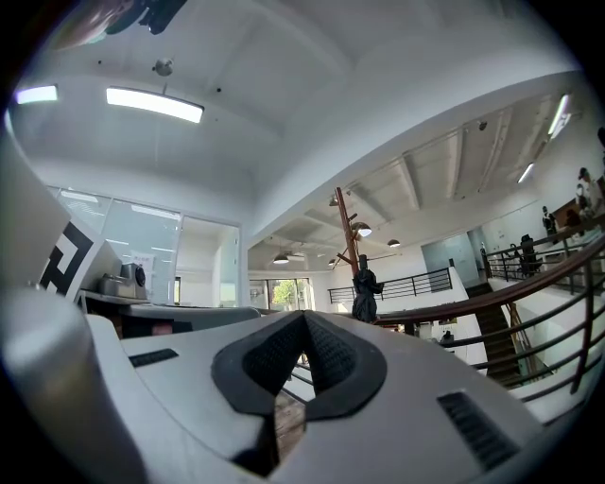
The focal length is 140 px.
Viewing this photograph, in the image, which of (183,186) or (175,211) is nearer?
(175,211)

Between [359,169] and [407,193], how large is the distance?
417.7 cm

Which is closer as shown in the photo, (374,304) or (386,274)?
(374,304)

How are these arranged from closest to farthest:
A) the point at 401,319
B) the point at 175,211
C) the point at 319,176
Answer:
1. the point at 401,319
2. the point at 319,176
3. the point at 175,211

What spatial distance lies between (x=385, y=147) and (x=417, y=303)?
5.739 m

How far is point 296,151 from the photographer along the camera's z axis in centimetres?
187.8

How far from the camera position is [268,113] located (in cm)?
183.1

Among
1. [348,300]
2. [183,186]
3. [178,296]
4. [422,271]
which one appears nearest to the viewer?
[183,186]

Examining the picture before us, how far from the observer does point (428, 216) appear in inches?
171.90

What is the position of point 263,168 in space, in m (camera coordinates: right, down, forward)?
(-0.785, -1.407, 2.565)

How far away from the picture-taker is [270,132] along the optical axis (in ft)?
6.728

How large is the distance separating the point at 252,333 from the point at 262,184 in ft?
9.303

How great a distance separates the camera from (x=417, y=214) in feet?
15.331

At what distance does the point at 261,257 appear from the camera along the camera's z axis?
554.5 cm

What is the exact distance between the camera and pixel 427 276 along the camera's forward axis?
14.124 ft

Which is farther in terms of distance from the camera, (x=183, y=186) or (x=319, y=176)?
(x=183, y=186)

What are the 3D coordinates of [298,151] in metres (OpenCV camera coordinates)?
(-0.075, -1.272, 1.848)

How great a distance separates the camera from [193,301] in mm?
3371

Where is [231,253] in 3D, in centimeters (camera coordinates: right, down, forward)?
(-133.2, 24.2, 246.0)

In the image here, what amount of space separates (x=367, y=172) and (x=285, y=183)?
1153 mm

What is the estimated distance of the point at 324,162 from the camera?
1.404 m

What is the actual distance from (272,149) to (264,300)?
5499 mm

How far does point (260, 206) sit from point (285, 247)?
3.587m
